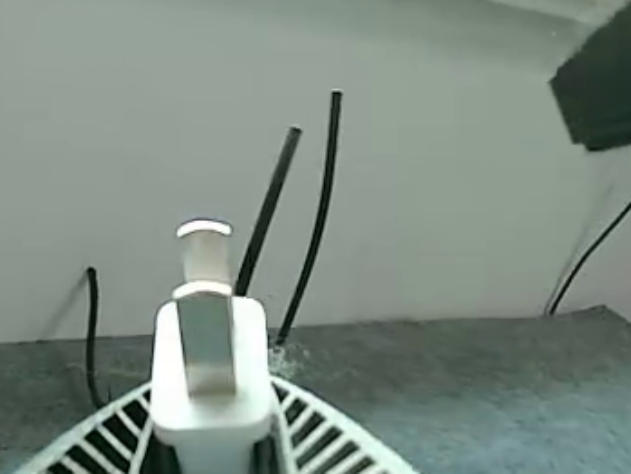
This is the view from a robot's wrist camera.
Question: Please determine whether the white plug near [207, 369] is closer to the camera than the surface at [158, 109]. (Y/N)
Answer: Y

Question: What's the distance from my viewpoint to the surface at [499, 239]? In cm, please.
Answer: About 62.9 cm

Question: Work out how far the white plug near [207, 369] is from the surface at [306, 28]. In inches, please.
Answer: About 14.8 in

